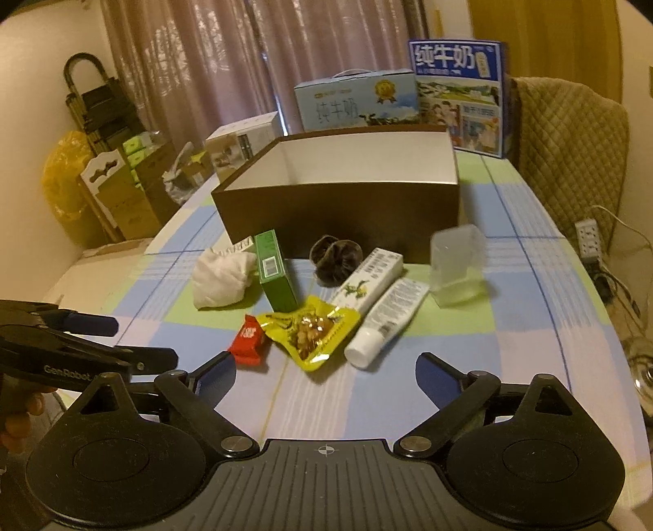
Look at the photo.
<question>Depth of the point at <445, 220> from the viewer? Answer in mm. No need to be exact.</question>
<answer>338 millimeters</answer>
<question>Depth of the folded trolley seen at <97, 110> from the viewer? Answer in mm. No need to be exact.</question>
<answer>1264 millimeters</answer>
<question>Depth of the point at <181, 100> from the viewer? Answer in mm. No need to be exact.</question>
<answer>1467 millimeters</answer>
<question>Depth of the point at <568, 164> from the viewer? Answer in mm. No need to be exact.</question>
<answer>602 millimeters</answer>
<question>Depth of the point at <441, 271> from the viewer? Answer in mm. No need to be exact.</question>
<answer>303 millimeters</answer>
